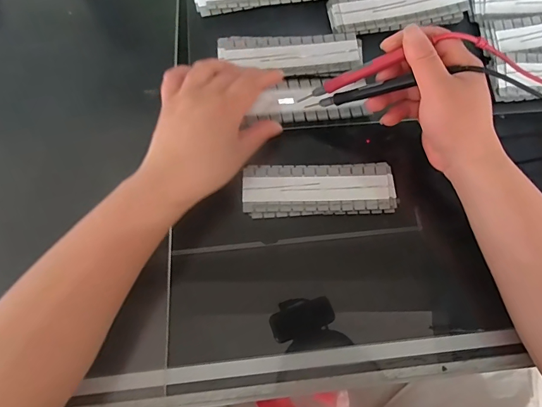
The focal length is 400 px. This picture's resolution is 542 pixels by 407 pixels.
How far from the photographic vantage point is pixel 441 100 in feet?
0.891

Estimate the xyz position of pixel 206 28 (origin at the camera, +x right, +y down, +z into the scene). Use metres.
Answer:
(-0.062, -0.174, 0.396)

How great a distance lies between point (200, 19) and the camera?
39.7cm

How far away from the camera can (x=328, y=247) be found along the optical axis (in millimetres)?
1211

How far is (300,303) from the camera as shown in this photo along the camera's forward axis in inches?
26.83

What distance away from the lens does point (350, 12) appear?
1.243 ft

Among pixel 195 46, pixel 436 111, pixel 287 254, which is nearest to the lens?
pixel 436 111

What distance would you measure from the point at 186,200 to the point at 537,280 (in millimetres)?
251

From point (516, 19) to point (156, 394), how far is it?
1.516 ft

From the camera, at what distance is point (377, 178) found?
34.5cm

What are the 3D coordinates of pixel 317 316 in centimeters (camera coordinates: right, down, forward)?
(8.1, 18.9, 67.8)

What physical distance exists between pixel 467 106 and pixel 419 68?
0.043m

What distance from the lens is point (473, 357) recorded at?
307 mm

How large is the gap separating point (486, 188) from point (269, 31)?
0.839 ft

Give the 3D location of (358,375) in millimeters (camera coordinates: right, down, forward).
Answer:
(70, 134, 314)

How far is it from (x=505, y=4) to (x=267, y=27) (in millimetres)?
241

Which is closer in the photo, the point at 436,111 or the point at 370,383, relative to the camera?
the point at 436,111

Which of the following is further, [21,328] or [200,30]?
[200,30]

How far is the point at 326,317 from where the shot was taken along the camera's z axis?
2.227 ft

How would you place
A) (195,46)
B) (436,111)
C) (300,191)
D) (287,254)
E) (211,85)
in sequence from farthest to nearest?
(287,254)
(195,46)
(300,191)
(211,85)
(436,111)

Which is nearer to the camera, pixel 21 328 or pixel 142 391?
pixel 21 328

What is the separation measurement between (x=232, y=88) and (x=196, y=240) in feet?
2.495

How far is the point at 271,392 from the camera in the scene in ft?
1.024
